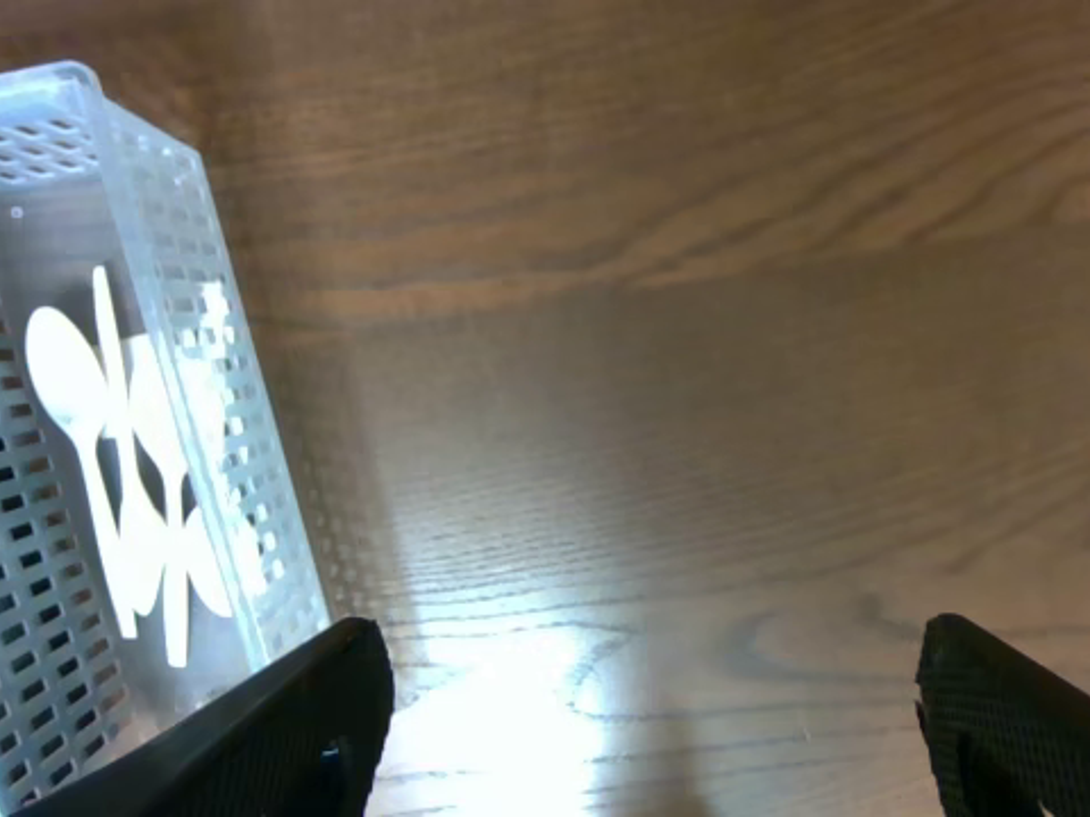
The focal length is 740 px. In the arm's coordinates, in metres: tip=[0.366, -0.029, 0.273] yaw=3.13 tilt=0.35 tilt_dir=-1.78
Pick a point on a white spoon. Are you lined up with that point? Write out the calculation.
White spoon: at (155, 434)
Spot straight below the gripper: (603, 425)
Offset right in the image ≈ -0.216 m
Offset up in the image ≈ -0.003 m
Image right, in the arm's axes = (cos(yaw), sin(yaw)) = (cos(3.13), sin(3.13)) = (-1.000, 0.012)
Image up, in the arm's axes = (-sin(yaw), cos(yaw)) = (-0.012, -1.000)
Move = offset right × image right + offset up × image up = -0.216 × (-1.000, 0.012) + (-0.003) × (-0.012, -1.000) = (0.216, 0.000) m
Goal = tip + move = (0.366, -0.029) + (0.216, 0.000) = (0.582, -0.029) m
Length of the move = √(0.216² + 0.000²) = 0.216 m
Lined up (within 0.02 m)? 0.216 ≥ 0.02, so no
